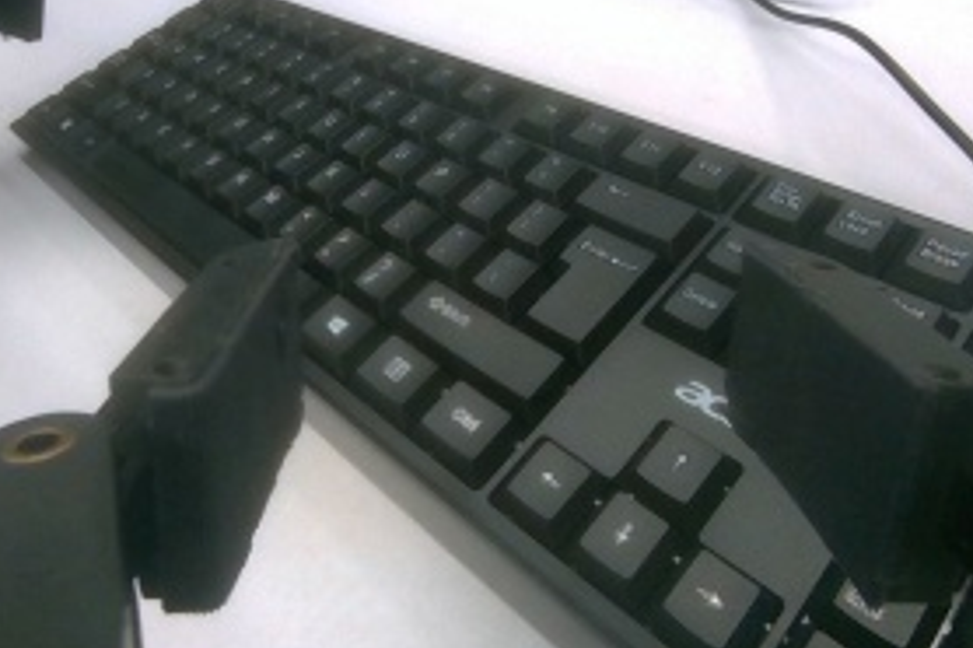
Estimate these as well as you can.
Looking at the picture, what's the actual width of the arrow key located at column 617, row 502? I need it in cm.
1.1 cm
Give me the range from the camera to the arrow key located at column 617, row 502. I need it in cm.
15.5 cm
